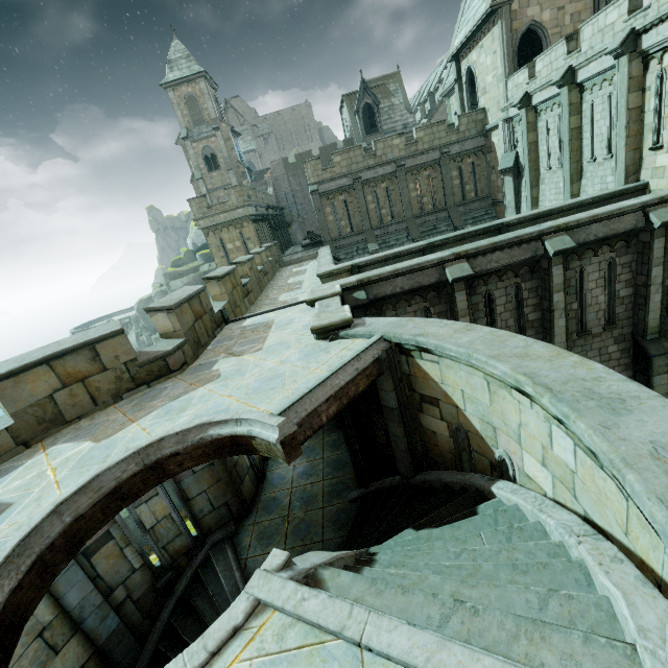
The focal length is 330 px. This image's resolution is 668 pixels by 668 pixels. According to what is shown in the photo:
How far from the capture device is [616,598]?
219 centimetres

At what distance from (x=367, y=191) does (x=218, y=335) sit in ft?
62.9

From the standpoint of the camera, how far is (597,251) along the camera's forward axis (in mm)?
11156

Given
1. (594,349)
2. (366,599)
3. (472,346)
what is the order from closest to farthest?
(366,599), (472,346), (594,349)

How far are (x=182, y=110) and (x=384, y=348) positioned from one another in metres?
49.5

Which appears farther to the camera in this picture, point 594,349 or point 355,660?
point 594,349

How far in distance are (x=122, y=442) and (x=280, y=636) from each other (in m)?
4.35

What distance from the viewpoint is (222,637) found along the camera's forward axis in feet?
7.41

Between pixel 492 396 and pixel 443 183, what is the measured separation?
934 inches

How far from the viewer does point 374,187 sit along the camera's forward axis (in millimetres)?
24641

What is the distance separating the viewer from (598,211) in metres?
10.7

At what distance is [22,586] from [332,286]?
8790 mm

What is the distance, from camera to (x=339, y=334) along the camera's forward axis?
6.95 metres

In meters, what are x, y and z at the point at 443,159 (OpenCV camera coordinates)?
(7.81, -12.52, 23.92)

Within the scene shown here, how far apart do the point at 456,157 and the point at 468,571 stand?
88.4 ft

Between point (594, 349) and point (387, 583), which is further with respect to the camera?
point (594, 349)

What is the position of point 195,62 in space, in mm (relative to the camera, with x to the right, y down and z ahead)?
(-16834, -33097, 40656)

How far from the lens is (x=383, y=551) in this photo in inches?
154

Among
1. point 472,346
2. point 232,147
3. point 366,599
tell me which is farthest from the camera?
point 232,147

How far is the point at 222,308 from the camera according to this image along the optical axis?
1072 cm

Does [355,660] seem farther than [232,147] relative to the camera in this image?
No

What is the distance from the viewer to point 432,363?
5.84 metres

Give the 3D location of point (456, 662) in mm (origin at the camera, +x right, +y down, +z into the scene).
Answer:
(660, 1767, 1798)
